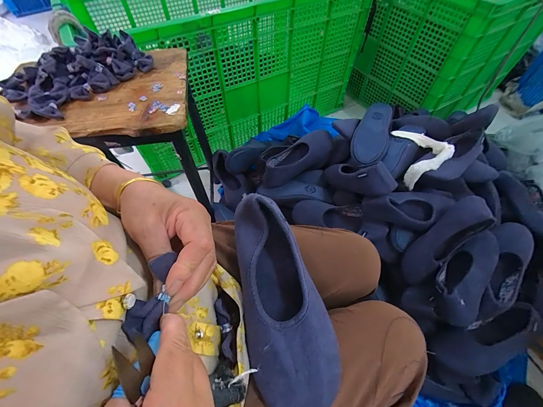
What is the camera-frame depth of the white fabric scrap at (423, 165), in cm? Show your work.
Opposite edges: (390, 132), (455, 151)
True span parallel to the image plane ≈ 18.5 cm
Apparent span = sqrt((455 - 390)^2 + (151 - 132)^2) = 68 px
Focal length ≈ 240 px
Depth = focal length * true span / apparent span = 240 * 18.5 / 68 = 65.3 cm
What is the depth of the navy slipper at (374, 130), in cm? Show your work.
Opposite edges: (377, 103), (365, 166)
True span parallel to the image plane ≈ 19.6 cm
Apparent span = sqrt((377 - 365)^2 + (166 - 103)^2) = 64 px
Depth = focal length * true span / apparent span = 240 * 19.6 / 64 = 73.5 cm
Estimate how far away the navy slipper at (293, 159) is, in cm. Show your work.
Opposite edges: (262, 179), (332, 140)
True span parallel to the image plane ≈ 25.7 cm
Apparent span = sqrt((332 - 262)^2 + (179 - 140)^2) = 80 px
Depth = focal length * true span / apparent span = 240 * 25.7 / 80 = 77.1 cm
